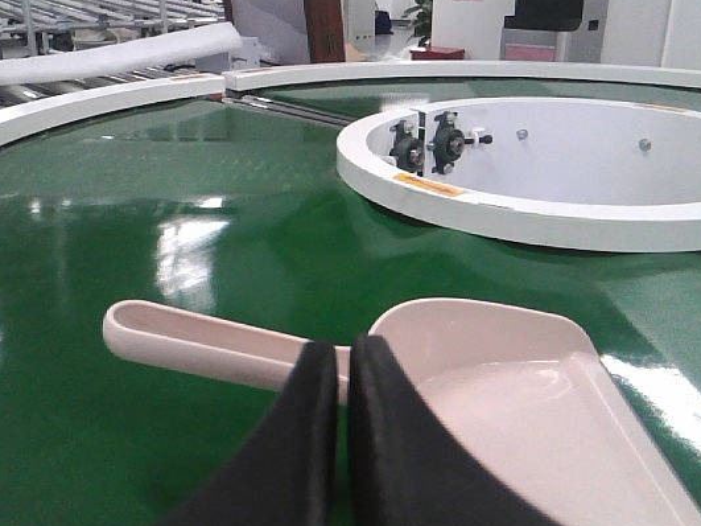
Q1. depth of the dustpan at [530, 419]
Measure in feet.
A1. 1.2 feet.

Q2. Please tell me whether the spot at [190, 37] or the spot at [214, 85] is farther from the camera.
A2. The spot at [190, 37].

Q3. I need to know: is the spot at [271, 73] over 8 feet from the camera?
A3. No.

Q4. Let me know the depth of the spot at [543, 250]. Measure in feet.
A4. 2.0 feet.

